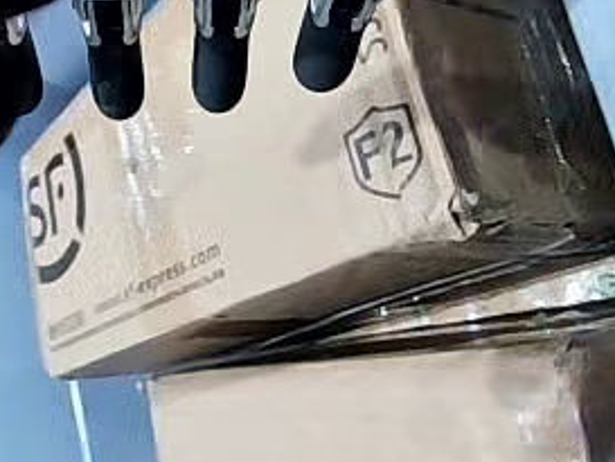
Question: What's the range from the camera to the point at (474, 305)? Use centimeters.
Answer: The camera is 35.9 cm from the point at (474, 305).

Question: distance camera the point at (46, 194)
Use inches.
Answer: It's roughly 15.0 in from the lens.

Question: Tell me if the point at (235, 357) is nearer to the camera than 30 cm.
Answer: no

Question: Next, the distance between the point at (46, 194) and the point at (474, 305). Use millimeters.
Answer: It comes to 229 mm.

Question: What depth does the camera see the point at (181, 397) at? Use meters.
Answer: The depth is 0.377 m.

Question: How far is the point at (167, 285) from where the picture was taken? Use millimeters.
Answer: Close to 307 mm.

